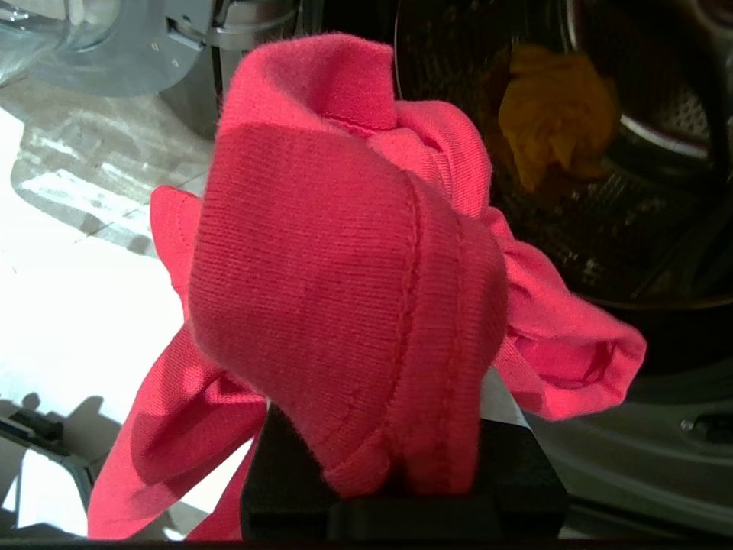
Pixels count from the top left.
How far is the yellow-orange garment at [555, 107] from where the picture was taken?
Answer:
708 mm.
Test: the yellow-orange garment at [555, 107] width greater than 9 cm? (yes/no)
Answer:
Yes.
